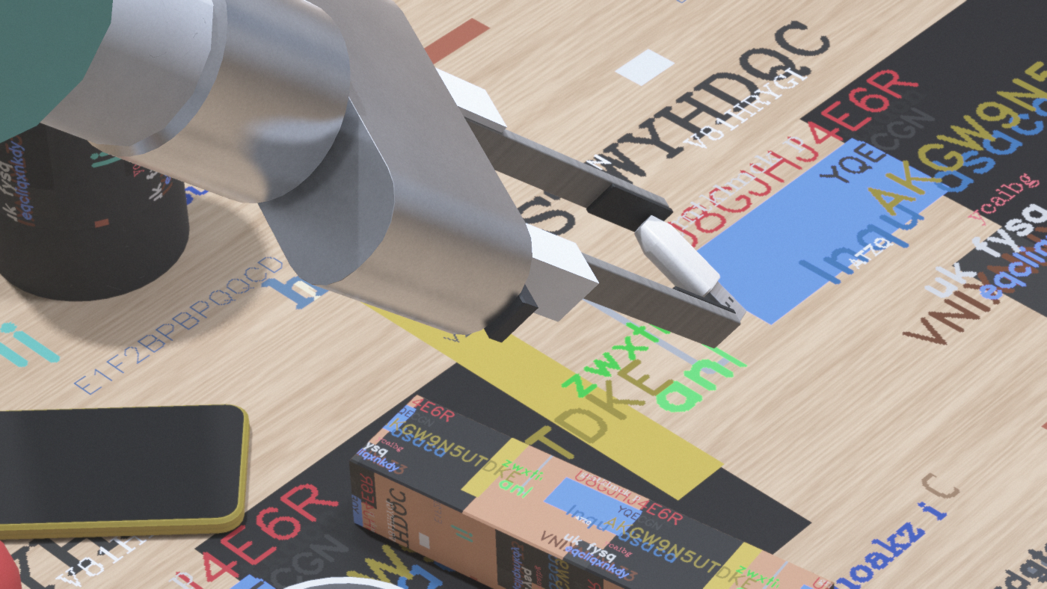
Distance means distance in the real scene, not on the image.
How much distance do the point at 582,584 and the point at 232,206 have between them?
1.003 ft

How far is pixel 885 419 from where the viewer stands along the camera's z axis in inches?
54.57

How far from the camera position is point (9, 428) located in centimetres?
138.3

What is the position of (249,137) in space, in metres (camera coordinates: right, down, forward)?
(-0.062, -0.036, 0.769)

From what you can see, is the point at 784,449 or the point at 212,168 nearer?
the point at 212,168

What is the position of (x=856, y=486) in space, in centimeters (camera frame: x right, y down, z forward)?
(13.4, 7.7, 135.7)

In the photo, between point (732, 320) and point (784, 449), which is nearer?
point (732, 320)

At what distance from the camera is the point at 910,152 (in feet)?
4.98

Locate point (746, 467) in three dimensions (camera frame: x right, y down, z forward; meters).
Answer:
(0.090, 0.070, 1.367)

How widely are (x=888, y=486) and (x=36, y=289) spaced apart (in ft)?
1.24

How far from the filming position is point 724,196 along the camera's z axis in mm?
1498

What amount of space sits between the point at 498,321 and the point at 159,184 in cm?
64.4

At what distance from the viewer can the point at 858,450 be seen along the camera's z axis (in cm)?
137.3

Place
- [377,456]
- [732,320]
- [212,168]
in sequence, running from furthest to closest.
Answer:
[377,456] > [732,320] > [212,168]

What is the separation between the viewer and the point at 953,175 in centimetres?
150.6

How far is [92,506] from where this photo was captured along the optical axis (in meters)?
1.35

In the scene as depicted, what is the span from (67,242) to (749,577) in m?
0.35

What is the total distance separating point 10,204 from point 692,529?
1.113 ft

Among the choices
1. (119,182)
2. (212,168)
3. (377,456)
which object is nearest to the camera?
(212,168)

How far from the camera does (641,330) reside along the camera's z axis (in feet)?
4.70

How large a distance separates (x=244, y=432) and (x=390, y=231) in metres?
0.61

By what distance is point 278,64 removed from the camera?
76.8cm
